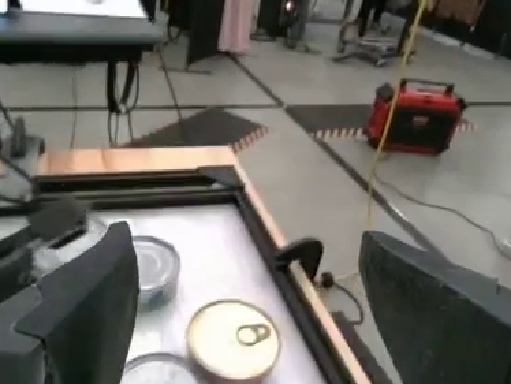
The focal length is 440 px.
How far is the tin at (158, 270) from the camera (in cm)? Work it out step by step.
Physical size ≈ 7.7 cm
Edge pixels: (155, 238), (162, 305)
Size in pixels = √((162 - 155)² + (305 - 238)²) = 67 px
Depth = focal length × physical size / size in pixels = 440 × 7.7 / 67 = 50.6 cm
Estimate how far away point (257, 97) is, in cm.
336.0
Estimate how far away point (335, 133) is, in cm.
296.2
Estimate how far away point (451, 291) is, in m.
0.07
